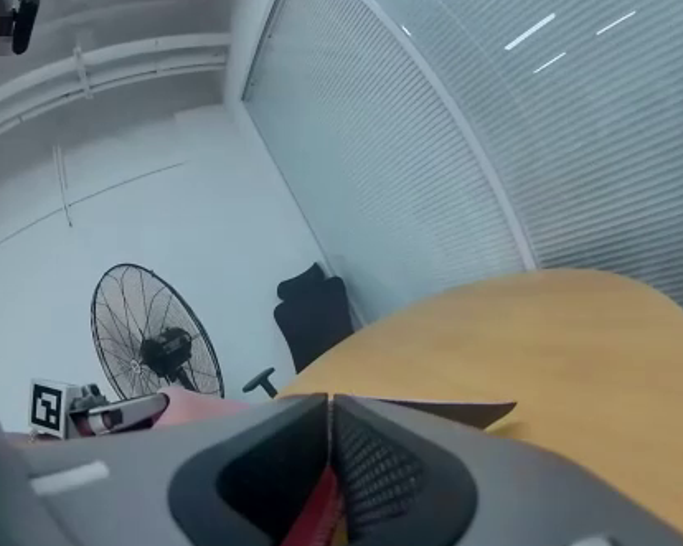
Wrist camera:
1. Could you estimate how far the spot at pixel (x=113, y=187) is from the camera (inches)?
About 47.9 inches from the camera.
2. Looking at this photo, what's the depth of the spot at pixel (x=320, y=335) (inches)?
Its depth is about 58.3 inches.
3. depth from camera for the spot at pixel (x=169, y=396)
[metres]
Depth: 0.271 metres.
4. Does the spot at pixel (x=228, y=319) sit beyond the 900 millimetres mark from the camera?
Yep
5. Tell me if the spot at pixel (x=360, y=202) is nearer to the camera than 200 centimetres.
Yep
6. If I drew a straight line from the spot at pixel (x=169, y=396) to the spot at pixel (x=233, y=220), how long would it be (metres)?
Around 1.469 metres, point to point.
